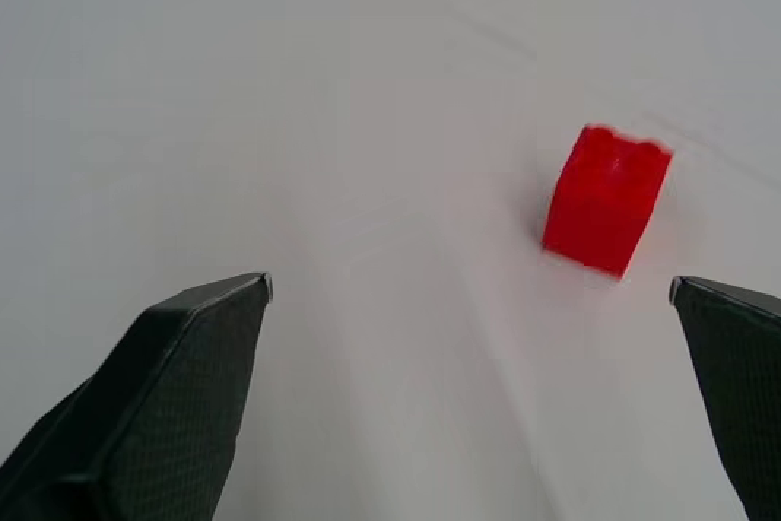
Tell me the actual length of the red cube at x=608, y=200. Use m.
0.046 m
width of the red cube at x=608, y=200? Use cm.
3.1 cm
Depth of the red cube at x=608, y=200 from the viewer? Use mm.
187 mm
